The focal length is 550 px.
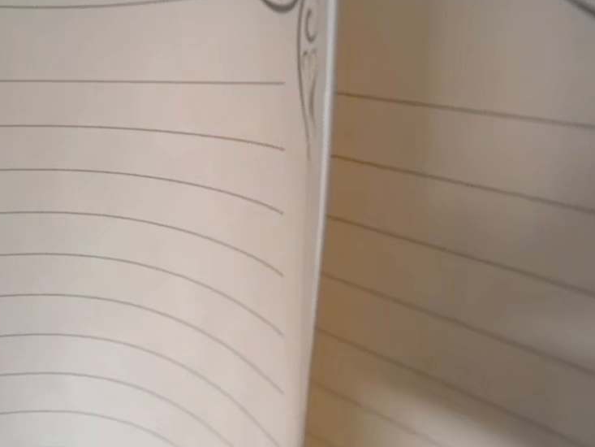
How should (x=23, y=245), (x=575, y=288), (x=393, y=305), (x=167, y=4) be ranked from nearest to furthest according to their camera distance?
1. (x=575, y=288)
2. (x=393, y=305)
3. (x=167, y=4)
4. (x=23, y=245)

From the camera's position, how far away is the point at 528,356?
95 mm

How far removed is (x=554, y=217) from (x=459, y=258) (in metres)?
0.018

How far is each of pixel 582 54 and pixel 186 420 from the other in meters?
0.127

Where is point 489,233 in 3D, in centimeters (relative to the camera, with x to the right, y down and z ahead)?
(3.3, 0.1, 9.5)

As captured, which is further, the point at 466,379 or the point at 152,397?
the point at 152,397

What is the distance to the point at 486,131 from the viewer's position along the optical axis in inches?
3.62

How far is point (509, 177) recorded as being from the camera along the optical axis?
9.1 cm

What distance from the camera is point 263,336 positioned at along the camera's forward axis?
133 millimetres

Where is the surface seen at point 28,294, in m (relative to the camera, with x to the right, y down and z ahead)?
(-0.079, 0.019, 0.163)

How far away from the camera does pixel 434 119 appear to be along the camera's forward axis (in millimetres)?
97

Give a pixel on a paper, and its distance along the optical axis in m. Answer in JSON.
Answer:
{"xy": [106, 230], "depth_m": 0.154}

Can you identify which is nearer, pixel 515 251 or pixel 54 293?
pixel 515 251

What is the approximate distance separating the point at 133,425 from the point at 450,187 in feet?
0.385

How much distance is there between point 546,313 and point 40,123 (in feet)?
0.434

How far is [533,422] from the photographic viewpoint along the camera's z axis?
9.7 cm

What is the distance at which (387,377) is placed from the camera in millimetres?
113

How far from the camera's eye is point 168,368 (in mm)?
154
